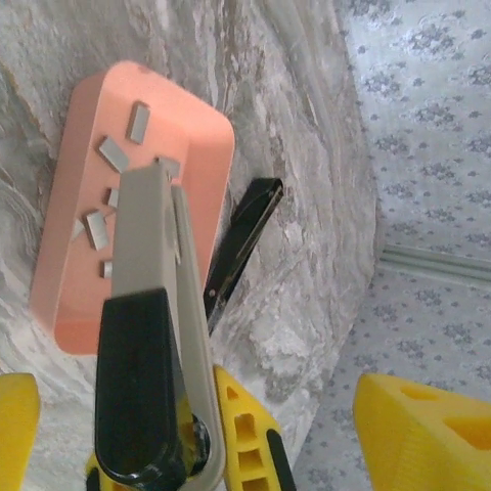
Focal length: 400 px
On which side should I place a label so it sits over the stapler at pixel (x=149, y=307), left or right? left
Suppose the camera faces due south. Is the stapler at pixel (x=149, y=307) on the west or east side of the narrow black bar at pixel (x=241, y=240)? east
